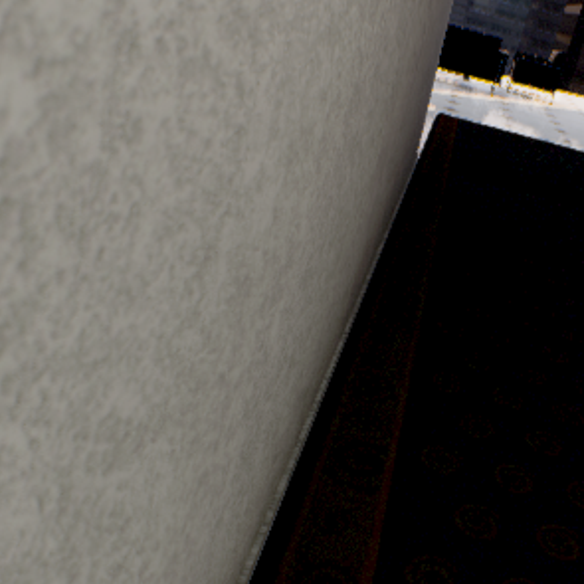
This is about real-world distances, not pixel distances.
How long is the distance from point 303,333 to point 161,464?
718 millimetres

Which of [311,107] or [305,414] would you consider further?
[305,414]

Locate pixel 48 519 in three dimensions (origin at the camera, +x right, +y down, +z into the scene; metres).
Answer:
(-0.15, 0.14, 0.40)

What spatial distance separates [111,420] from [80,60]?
0.77 feet

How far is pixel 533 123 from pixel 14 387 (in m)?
9.27

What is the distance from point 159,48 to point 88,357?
7.6 inches

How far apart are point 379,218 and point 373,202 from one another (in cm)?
45

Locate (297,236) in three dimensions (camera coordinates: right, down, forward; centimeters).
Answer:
(2, -8, 100)

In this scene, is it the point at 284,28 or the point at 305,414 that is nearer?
the point at 284,28

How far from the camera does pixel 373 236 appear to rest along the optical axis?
2.51 meters

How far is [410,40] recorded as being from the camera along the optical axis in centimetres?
210

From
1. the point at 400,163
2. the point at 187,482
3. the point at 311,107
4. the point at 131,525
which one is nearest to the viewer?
the point at 131,525

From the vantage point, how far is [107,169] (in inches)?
15.7

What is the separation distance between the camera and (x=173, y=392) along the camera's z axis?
0.59 m

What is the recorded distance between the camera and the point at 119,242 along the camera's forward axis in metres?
0.43

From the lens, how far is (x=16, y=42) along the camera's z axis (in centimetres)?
31

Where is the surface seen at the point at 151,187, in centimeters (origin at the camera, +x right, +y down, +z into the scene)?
(-9, -6, 46)

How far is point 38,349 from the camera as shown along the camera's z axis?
36cm

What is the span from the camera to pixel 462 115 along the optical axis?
790cm

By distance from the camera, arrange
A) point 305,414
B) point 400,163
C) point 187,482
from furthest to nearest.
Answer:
point 400,163
point 305,414
point 187,482

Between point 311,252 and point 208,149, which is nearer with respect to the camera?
point 208,149

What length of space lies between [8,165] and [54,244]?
0.18ft

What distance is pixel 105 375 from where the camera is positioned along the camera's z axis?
446 millimetres
